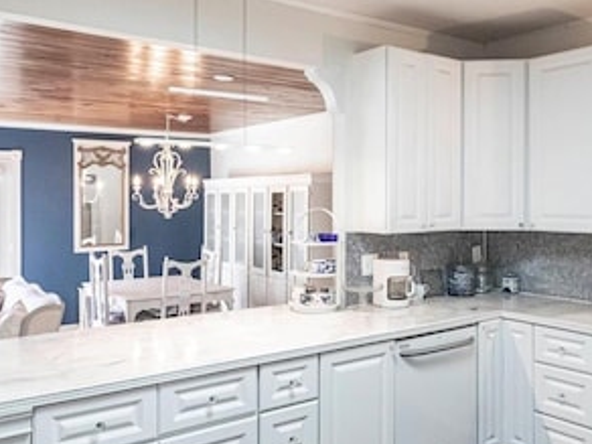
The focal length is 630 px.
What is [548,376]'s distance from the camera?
3154 mm

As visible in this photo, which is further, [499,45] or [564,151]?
[499,45]

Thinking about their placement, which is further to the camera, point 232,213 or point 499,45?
point 232,213

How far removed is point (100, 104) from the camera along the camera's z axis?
579cm

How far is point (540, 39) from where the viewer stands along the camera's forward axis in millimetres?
3791

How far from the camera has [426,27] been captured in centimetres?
383

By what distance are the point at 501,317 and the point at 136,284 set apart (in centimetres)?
400

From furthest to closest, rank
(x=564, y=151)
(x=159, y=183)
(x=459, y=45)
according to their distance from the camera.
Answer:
(x=159, y=183) → (x=459, y=45) → (x=564, y=151)

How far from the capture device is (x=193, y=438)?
248 centimetres

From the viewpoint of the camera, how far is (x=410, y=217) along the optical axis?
11.5 ft

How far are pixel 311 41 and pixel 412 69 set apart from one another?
59 centimetres

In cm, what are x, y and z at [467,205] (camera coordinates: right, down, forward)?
(104, -10, 367)

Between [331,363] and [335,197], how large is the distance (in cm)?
120

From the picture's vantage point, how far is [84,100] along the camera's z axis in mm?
5571

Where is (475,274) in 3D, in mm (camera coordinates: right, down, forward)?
(1198, 347, 4063)

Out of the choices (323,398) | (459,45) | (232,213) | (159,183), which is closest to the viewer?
(323,398)

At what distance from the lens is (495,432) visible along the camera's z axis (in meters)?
3.42

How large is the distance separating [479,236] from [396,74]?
4.69 feet

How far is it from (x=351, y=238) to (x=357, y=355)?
963 millimetres

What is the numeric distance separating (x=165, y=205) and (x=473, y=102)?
3397 mm

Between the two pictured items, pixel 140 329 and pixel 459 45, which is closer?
pixel 140 329

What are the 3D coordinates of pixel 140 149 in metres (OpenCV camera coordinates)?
(-1.90, -0.93, 8.08)

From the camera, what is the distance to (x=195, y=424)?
248cm
